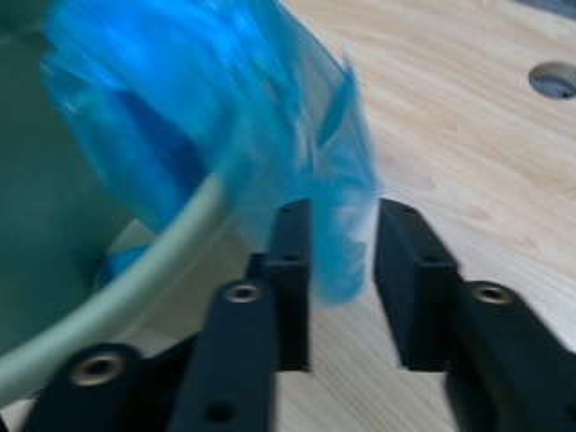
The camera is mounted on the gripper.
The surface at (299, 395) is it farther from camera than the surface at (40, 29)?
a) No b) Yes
b) Yes
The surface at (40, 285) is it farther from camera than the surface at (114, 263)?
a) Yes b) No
b) No
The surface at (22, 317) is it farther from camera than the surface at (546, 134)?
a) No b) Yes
a) No
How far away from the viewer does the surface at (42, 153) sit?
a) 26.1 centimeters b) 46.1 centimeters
a) 26.1 centimeters
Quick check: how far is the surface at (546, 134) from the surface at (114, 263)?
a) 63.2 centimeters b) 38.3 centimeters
b) 38.3 centimeters
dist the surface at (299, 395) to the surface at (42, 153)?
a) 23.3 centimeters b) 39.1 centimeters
a) 23.3 centimeters
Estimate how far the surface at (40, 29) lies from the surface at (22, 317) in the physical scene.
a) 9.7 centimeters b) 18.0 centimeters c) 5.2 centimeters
b) 18.0 centimeters
